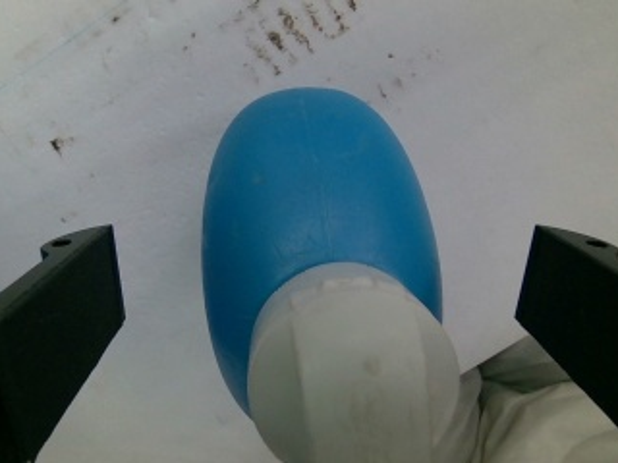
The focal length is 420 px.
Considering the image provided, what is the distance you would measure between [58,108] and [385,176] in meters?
0.210

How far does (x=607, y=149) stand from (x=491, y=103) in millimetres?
79

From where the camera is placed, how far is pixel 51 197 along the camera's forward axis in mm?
228

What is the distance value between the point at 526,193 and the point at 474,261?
51mm

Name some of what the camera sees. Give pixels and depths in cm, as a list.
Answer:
- bottle [317,222]: 7.8 cm

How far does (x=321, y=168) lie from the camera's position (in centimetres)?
8.2

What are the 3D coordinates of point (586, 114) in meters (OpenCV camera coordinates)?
(0.163, -0.069, 0.256)

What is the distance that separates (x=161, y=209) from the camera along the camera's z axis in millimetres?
237

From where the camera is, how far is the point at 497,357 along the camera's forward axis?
458 mm

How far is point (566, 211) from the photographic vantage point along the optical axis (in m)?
0.267

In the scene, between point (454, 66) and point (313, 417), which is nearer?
point (313, 417)

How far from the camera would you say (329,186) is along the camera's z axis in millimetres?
81

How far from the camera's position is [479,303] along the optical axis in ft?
0.896

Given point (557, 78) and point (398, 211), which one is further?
point (557, 78)

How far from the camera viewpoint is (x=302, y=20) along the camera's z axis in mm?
226

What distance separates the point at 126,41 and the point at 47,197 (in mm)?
98

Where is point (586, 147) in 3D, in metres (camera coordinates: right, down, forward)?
(0.165, -0.050, 0.260)

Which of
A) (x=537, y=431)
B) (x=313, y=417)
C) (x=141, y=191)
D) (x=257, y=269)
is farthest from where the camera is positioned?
(x=537, y=431)
